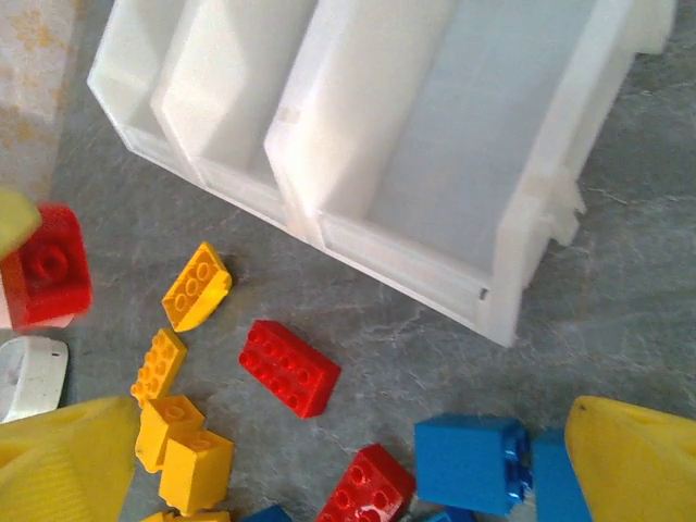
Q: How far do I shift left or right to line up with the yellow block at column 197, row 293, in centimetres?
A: I'd say 11.2 cm left.
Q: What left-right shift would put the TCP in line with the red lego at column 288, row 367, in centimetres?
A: Estimate: 3.7 cm left.
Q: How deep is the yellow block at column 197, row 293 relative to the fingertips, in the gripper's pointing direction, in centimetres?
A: Around 19.5 cm to go.
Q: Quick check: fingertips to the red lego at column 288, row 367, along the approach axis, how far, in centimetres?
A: I'd say 12.6 cm.
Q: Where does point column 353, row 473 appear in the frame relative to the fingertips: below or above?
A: Point column 353, row 473 appears below the fingertips in the frame.
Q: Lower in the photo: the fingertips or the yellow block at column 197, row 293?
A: In the photo, the fingertips appear lower than the yellow block at column 197, row 293.
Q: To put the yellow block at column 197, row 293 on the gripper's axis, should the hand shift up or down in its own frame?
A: It's down.
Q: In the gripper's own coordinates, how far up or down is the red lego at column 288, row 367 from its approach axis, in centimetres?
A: Move 9.3 cm down.
